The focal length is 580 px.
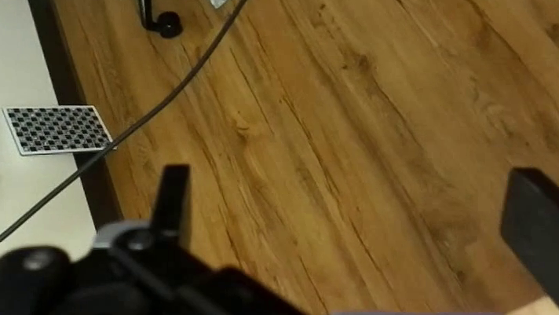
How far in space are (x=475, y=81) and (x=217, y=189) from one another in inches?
27.21

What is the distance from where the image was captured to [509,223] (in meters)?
0.16

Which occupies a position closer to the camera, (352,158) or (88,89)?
(352,158)

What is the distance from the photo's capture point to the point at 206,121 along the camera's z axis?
1.51 m

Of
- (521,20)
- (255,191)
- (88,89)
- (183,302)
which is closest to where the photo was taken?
(183,302)

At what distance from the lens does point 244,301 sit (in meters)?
0.09

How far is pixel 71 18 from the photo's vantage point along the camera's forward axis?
1.93m

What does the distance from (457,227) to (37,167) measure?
109.2 centimetres

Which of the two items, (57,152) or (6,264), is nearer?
(6,264)

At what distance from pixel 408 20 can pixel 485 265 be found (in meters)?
0.49

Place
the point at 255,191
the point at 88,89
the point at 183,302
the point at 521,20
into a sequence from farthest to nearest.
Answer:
the point at 88,89, the point at 255,191, the point at 521,20, the point at 183,302

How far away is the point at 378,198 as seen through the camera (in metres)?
1.19

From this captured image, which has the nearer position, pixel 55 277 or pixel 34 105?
pixel 55 277

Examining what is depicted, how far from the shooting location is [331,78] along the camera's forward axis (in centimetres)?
127.0

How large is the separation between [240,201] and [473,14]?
0.68 meters

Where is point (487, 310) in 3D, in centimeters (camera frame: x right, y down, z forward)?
(36.2, 26.7, 105.7)

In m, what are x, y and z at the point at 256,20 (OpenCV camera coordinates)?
(-0.058, -0.342, 1.412)

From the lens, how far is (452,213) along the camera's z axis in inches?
43.28

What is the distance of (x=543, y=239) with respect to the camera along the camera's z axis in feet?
0.48

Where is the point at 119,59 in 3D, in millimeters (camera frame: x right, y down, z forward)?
(-499, -306, 1753)

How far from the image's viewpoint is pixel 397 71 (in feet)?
3.87

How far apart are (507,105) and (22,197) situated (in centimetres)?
116.6

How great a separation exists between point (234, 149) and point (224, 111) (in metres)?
0.11
